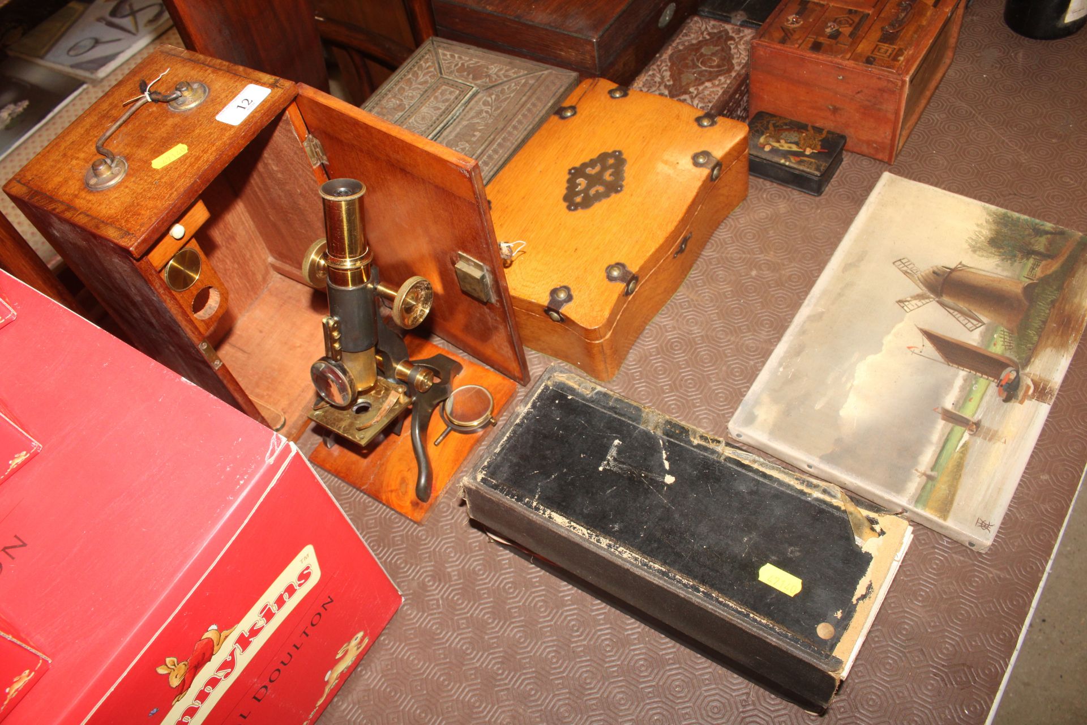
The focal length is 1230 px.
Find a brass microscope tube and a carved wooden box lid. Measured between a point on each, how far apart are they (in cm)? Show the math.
Brass microscope tube: at (351, 278), depth ≈ 86.0 cm
Carved wooden box lid: at (471, 99), depth ≈ 109.8 cm
Offset across the image ≈ 18.9 cm
Depth offset = 109.8 - 86.0 = 23.8 cm
Total distance = √(offset across the image² + depth offset²) = √(18.9² + 23.8²) = 30.4 cm
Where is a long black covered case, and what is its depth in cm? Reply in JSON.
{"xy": [693, 533], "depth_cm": 83.3}
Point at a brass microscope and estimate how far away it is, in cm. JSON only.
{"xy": [369, 339], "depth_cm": 88.6}
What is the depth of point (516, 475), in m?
0.873
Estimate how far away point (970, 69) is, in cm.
119.5
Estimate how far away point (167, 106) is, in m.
0.891
